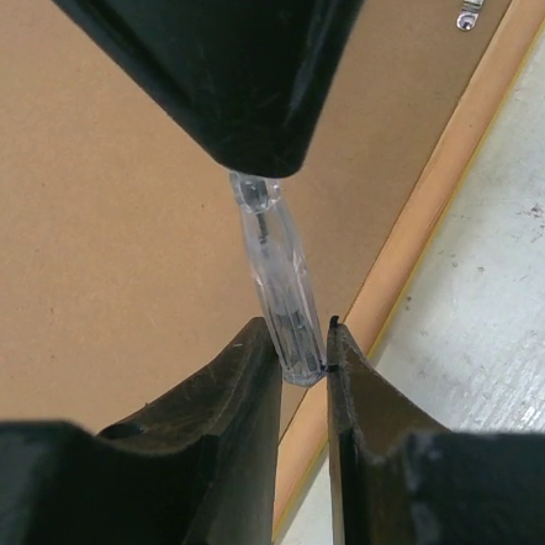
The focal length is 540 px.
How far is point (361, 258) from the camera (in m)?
0.231
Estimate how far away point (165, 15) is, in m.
0.063
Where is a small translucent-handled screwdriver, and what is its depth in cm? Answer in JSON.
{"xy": [270, 237], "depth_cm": 11.1}
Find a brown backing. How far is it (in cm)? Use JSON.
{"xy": [24, 252], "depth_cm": 26.7}
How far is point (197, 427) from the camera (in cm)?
7.6
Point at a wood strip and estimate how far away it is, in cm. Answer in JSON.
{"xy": [302, 443], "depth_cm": 22.3}
